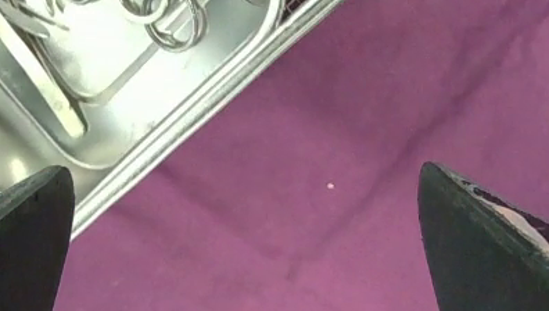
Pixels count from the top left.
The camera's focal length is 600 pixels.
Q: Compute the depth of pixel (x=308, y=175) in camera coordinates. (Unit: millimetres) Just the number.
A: 260
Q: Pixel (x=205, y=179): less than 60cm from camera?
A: yes
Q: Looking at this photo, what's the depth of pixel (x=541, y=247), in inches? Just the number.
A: 3.8
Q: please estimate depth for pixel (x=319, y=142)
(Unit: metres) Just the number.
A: 0.253
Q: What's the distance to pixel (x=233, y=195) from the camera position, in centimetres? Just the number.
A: 27.2
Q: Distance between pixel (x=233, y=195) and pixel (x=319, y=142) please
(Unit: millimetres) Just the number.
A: 48
